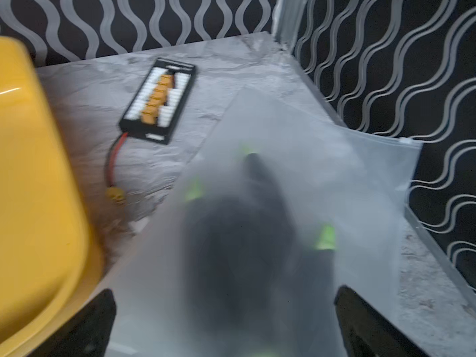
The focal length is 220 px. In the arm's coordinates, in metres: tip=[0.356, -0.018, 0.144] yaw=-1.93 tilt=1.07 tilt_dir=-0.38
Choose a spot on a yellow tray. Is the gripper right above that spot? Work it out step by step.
Yellow tray: at (9, 258)
Going straight down, the gripper lands at: (222, 321)
Error right in the image ≈ -0.202 m
Error up in the image ≈ 0.044 m
Image right, in the arm's axes = (cos(yaw), sin(yaw)) = (cos(-1.93), sin(-1.93)) = (-0.352, -0.936)
Image up, in the arm's axes = (-sin(yaw), cos(yaw)) = (0.936, -0.352)
Move = error right × image right + error up × image up = -0.202 × (-0.352, -0.936) + 0.044 × (0.936, -0.352) = (0.112, 0.174) m
New position = tip + move = (0.356, -0.018) + (0.112, 0.174) = (0.468, 0.156) m
Distance to move = √(0.112² + 0.174²) = 0.207 m
Lined up (within 0.02 m)? 0.207 ≥ 0.02, so no
